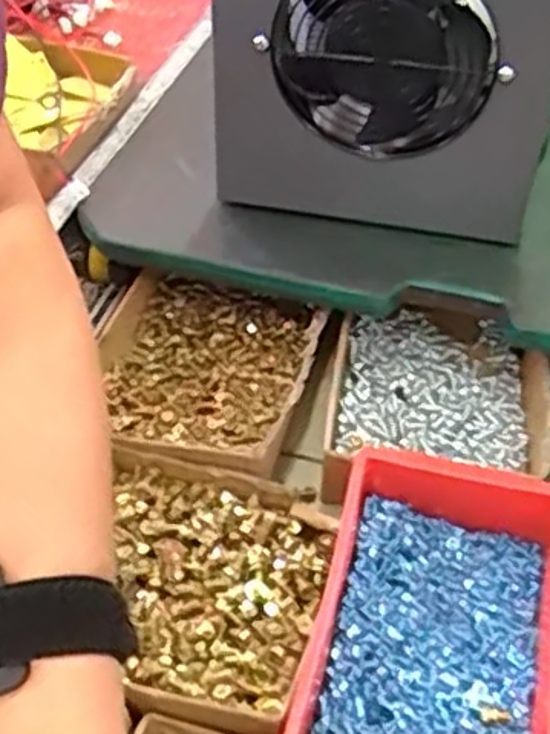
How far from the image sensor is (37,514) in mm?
266

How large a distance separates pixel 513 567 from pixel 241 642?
18.1 centimetres

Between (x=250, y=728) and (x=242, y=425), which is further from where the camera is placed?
(x=242, y=425)

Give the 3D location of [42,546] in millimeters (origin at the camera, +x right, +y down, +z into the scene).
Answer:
(-65, 50, 263)

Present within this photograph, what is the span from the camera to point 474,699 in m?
0.510

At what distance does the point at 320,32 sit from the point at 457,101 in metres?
0.105

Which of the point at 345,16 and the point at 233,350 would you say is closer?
the point at 345,16

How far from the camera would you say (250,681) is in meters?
0.488

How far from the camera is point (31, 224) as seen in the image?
0.987ft

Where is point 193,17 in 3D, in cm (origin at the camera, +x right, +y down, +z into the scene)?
(-8.9, -38.2, 99.4)

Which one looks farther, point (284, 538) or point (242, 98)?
point (242, 98)

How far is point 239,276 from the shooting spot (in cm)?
67.2

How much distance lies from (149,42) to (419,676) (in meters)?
0.705

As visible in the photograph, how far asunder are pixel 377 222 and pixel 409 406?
14.5cm

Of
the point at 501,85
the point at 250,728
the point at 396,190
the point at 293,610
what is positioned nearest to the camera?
the point at 250,728

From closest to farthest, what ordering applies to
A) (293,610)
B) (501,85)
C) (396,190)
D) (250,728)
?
(250,728) < (293,610) < (501,85) < (396,190)

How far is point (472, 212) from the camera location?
0.669 meters

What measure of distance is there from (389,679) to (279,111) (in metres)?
0.379

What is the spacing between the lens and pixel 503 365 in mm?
707

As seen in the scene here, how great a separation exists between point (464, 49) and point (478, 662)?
0.377 meters

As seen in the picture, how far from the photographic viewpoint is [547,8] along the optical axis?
1.761 ft

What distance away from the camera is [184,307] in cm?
73.2

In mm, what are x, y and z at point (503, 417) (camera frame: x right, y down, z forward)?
(165, 36, 663)
